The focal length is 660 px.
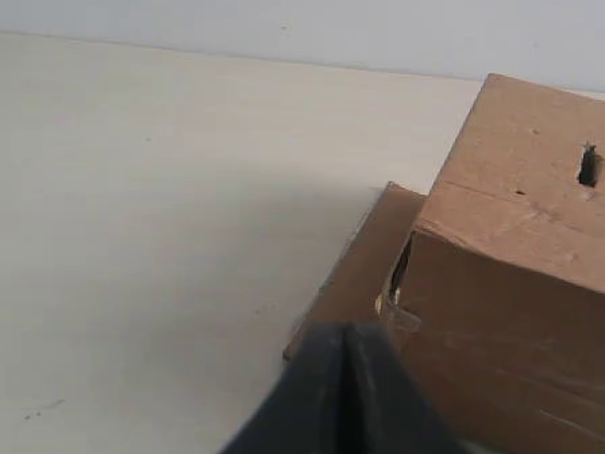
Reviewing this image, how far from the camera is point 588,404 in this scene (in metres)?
0.286

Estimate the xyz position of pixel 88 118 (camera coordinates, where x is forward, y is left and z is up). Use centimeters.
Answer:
(55.3, 17.4, 8.9)

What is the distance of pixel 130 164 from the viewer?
0.503 meters

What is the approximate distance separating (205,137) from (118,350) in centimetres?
23.0

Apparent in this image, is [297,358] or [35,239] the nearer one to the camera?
[297,358]

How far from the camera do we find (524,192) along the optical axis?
1.022 feet

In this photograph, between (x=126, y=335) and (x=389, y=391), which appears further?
(x=126, y=335)

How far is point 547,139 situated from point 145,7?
0.441 m

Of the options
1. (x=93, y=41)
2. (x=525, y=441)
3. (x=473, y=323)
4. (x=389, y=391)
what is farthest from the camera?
(x=93, y=41)

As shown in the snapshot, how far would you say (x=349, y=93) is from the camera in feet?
2.065

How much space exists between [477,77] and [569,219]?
42.2cm

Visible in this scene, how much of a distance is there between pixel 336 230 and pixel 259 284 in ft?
0.250

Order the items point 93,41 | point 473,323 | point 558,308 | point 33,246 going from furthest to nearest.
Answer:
1. point 93,41
2. point 33,246
3. point 473,323
4. point 558,308

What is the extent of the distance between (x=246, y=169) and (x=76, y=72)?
0.720 feet

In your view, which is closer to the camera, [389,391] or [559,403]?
[389,391]

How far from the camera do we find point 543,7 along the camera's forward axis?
633mm

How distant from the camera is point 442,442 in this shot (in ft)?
0.261

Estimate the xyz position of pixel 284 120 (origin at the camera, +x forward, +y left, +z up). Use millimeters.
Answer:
(577, 16, 93)

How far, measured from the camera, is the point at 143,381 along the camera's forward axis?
34.5 cm

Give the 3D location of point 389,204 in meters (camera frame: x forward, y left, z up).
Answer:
(0.480, -0.063, 0.016)

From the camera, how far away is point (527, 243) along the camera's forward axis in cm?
27.8

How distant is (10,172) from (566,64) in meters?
0.530

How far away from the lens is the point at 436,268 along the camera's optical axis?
0.926 ft
